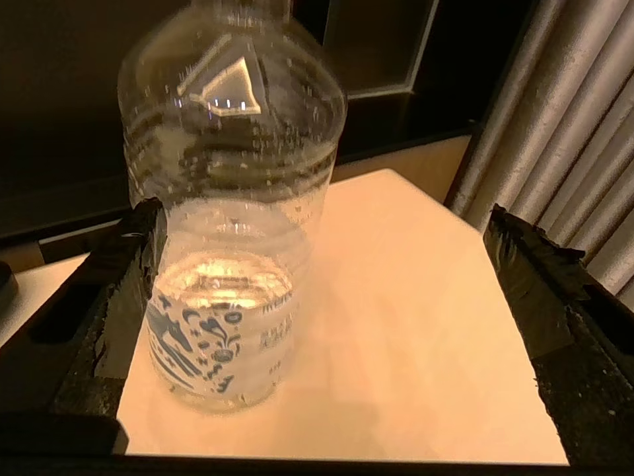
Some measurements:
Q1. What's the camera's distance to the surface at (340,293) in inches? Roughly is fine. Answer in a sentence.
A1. The camera is 10 inches from the surface at (340,293).

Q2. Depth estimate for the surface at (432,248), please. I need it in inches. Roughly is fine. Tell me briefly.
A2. About 12 inches from the camera.

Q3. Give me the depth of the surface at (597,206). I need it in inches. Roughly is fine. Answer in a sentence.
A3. I'd estimate 23 inches.

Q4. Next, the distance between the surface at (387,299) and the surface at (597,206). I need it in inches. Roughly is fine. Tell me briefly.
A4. Around 18 inches.

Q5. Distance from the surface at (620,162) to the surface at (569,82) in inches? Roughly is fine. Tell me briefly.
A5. approx 5 inches

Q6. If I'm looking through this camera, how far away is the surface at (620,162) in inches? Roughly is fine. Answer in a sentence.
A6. Its depth is about 22 inches.

